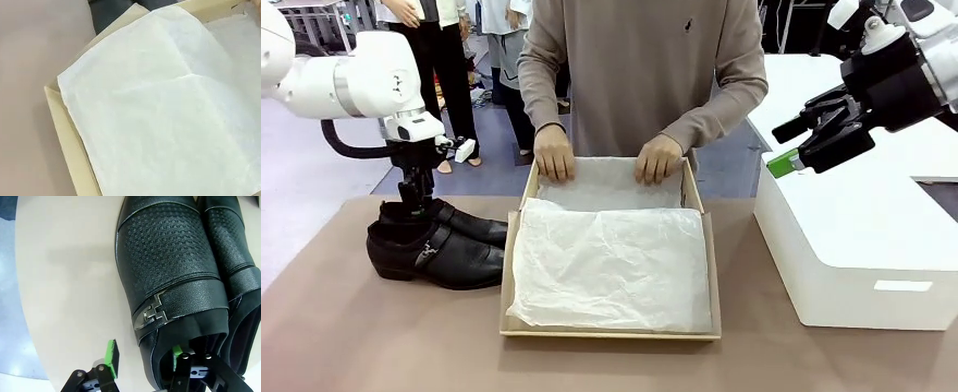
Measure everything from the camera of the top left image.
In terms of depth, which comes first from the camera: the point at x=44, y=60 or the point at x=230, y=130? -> the point at x=230, y=130
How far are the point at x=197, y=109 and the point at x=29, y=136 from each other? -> 329 millimetres
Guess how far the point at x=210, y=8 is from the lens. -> 556 millimetres
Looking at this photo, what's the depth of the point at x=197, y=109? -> 364 millimetres
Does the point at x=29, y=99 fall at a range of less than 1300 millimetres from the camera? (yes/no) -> yes
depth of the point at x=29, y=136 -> 573 millimetres
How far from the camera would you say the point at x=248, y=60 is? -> 528 millimetres
